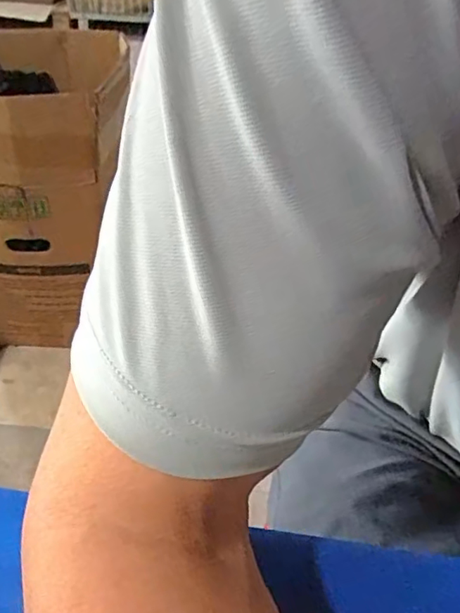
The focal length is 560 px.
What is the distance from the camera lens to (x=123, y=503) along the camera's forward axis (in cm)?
15.8

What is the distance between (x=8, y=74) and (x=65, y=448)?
1320 mm

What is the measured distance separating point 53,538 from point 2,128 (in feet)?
3.072

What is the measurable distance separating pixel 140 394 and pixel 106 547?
47mm

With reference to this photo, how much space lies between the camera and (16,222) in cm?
105.4

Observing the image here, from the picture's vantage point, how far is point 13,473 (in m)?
0.927

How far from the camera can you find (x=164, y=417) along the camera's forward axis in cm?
15.4

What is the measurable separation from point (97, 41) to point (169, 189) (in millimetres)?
1380

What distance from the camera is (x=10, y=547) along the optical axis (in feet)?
0.732

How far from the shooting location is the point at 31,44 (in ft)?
4.233

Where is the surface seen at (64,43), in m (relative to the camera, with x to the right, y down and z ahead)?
(-0.377, -0.554, 1.327)

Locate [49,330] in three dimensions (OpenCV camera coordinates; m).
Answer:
(-0.407, 0.057, 1.218)

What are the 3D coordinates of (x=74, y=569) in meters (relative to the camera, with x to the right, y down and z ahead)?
(-0.045, 0.077, 0.148)

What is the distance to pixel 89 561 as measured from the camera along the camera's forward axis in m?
0.149

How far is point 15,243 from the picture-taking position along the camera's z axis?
1.087 metres

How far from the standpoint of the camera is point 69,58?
1.359m
